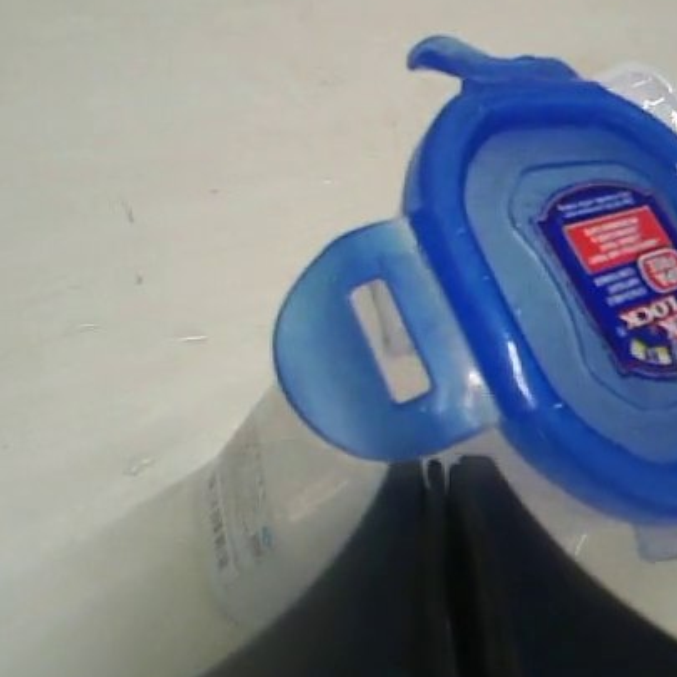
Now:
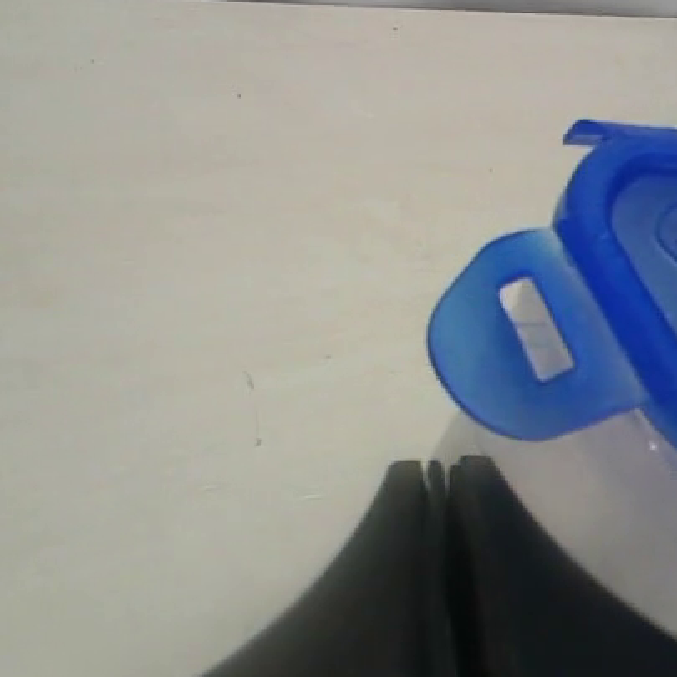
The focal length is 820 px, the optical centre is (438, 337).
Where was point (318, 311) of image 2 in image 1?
[207, 136]
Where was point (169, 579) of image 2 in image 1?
[41, 420]
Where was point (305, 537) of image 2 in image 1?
[182, 382]
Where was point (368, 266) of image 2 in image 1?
[266, 85]
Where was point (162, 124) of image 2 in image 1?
out of view
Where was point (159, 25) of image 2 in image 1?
out of view
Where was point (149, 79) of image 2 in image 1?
out of view
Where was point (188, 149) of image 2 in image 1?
out of view
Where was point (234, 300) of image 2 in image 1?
[114, 116]
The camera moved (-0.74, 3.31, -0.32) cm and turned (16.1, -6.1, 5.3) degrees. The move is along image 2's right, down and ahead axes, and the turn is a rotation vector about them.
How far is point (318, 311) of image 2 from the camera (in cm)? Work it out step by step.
Match in image 1: (207, 136)
Lens distortion: small
With the camera's turn undone = (207, 136) rotated by (-16.1, 6.1, -5.3) degrees = (297, 389)
Shift in y = 389 - 311 = 78 px
Pixels from centre = 389 - 337 = 52 px
Depth = (focal length * move down - pixels from centre * move ahead) / shift = (820 * 3.31 - 52 * (-0.32)) / 78 = (2714.2 - (-16.64)) / 78 = 2730.84 / 78 = 35.0 cm
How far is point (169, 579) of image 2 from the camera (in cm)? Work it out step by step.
Match in image 1: (41, 420)
Lens distortion: small
With the camera's turn undone = (41, 420) rotated by (-16.1, 6.1, -5.3) degrees = (139, 691)
Shift in y = 691 - 579 = 112 px
Pixels from centre = 691 - 337 = 354 px
Depth = (focal length * move down - pixels from centre * move ahead) / shift = (820 * 3.31 - 354 * (-0.32)) / 112 = (2714.2 - (-113.28)) / 112 = 2827.48 / 112 = 25.2 cm
